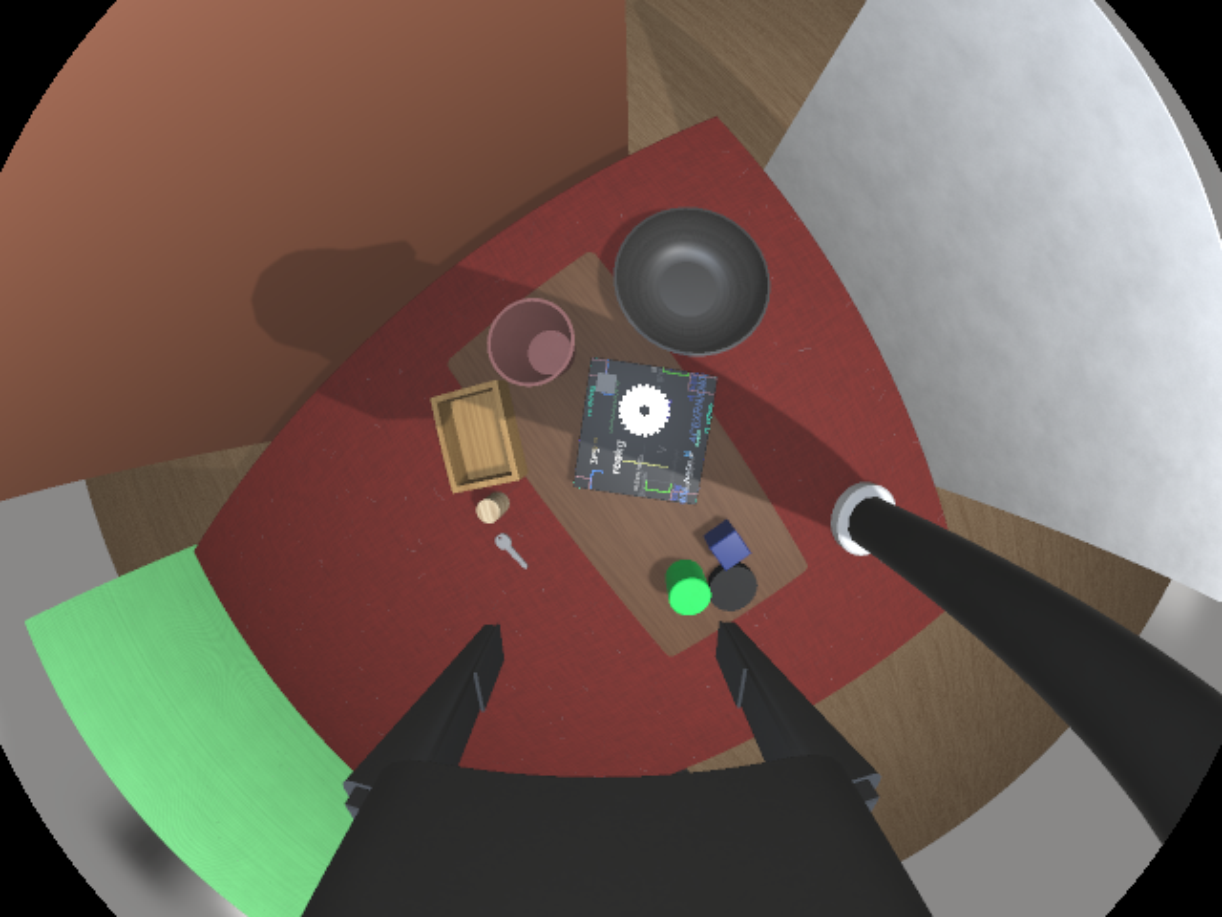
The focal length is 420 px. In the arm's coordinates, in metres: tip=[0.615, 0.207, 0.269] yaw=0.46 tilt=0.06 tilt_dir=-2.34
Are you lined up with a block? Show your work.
Block: pixel (726, 545)
Spot straight below the gripper: (624, 471)
Offset right in the image ≈ 0.109 m
Offset up in the image ≈ -0.076 m
Image right, in the arm's axes = (cos(yaw), sin(yaw)) = (cos(0.46), sin(0.46)) = (0.896, 0.444)
Image up, in the arm's axes = (-sin(yaw), cos(yaw)) = (-0.444, 0.896)
Move = offset right × image right + offset up × image up = 0.109 × (0.896, 0.444) + (-0.076) × (-0.444, 0.896) = (0.131, -0.020) m
New position = tip + move = (0.615, 0.207) + (0.131, -0.020) = (0.746, 0.187) m
Distance to move = √(0.131² + (-0.020)²) = 0.133 m
Lined up (within 0.02 m)? 0.133 ≥ 0.02, so no
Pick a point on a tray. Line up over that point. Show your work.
Tray: pixel (480, 436)
Spot straight below the gripper: (624, 471)
Offset right in the image ≈ -0.164 m
Offset up in the image ≈ 0.037 m
Image right, in the arm's axes = (cos(yaw), sin(yaw)) = (cos(0.46), sin(0.46)) = (0.896, 0.444)
Image up, in the arm's axes = (-sin(yaw), cos(yaw)) = (-0.444, 0.896)
Move = offset right × image right + offset up × image up = -0.164 × (0.896, 0.444) + 0.037 × (-0.444, 0.896) = (-0.163, -0.040) m
New position = tip + move = (0.615, 0.207) + (-0.163, -0.040) = (0.452, 0.167) m
Distance to move = √((-0.163)² + (-0.040)²) = 0.168 m
Lined up already (within 0.02 m)? 0.168 ≥ 0.02, so no
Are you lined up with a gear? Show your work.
Gear: pixel (644, 421)
Spot straight below the gripper: (624, 471)
Offset right in the image ≈ 0.020 m
Offset up in the image ≈ 0.055 m
Image right, in the arm's axes = (cos(yaw), sin(yaw)) = (cos(0.46), sin(0.46)) = (0.896, 0.444)
Image up, in the arm's axes = (-sin(yaw), cos(yaw)) = (-0.444, 0.896)
Move = offset right × image right + offset up × image up = 0.020 × (0.896, 0.444) + 0.055 × (-0.444, 0.896) = (-0.006, 0.058) m
New position = tip + move = (0.615, 0.207) + (-0.006, 0.058) = (0.609, 0.265) m
Distance to move = √((-0.006)² + 0.058²) = 0.058 m
Lined up (within 0.02 m)? 0.058 ≥ 0.02, so no
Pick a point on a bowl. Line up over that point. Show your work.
Bowl: pixel (692, 281)
Spot straight below the gripper: (624, 471)
Offset right in the image ≈ 0.075 m
Offset up in the image ≈ 0.206 m
Image right, in the arm's axes = (cos(yaw), sin(yaw)) = (cos(0.46), sin(0.46)) = (0.896, 0.444)
Image up, in the arm's axes = (-sin(yaw), cos(yaw)) = (-0.444, 0.896)
Move = offset right × image right + offset up × image up = 0.075 × (0.896, 0.444) + 0.206 × (-0.444, 0.896) = (-0.024, 0.218) m
New position = tip + move = (0.615, 0.207) + (-0.024, 0.218) = (0.591, 0.425) m
Distance to move = √((-0.024)² + 0.218²) = 0.219 m
Lined up already (within 0.02 m)? 0.219 ≥ 0.02, so no
